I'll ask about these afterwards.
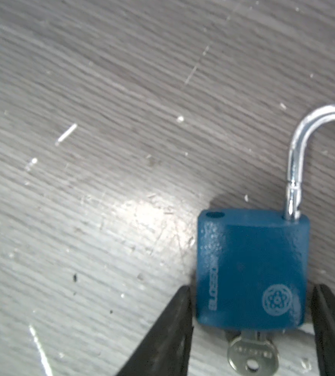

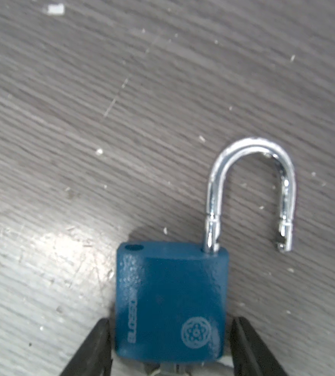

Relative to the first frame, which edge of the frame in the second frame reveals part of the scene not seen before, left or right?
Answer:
right
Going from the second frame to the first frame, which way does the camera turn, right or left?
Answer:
left
